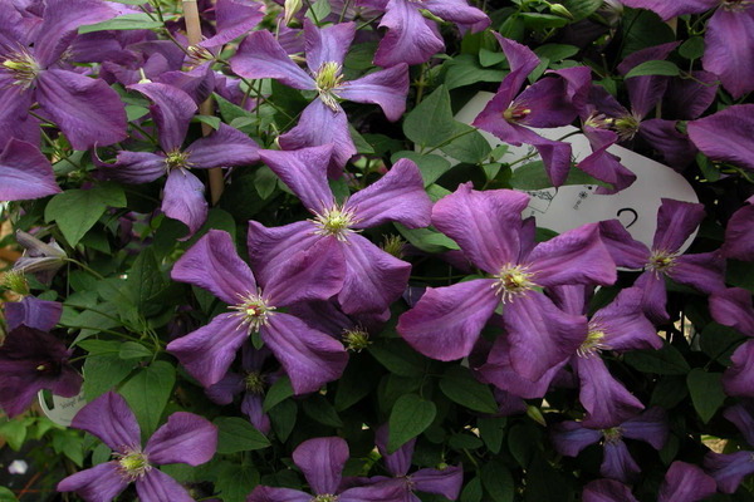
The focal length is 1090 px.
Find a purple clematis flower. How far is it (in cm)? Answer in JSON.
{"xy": [505, 284], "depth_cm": 44.6}
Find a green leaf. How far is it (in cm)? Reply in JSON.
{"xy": [123, 23], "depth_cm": 48.0}
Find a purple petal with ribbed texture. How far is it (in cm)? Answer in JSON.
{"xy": [449, 319], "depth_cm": 43.6}
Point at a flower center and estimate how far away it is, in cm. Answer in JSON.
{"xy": [334, 222], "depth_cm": 45.6}
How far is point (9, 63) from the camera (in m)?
0.46
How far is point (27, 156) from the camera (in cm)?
45.6
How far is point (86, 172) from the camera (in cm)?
48.9
